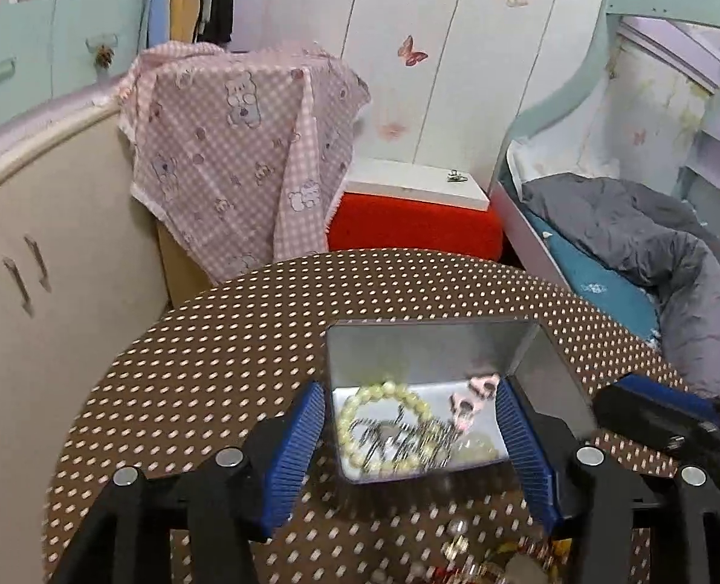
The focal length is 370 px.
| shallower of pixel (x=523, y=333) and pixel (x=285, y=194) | Pixel (x=523, y=333) |
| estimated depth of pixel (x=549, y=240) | 43.7 in |
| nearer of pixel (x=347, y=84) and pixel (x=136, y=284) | Pixel (x=136, y=284) |
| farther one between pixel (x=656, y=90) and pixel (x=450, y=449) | Pixel (x=656, y=90) |
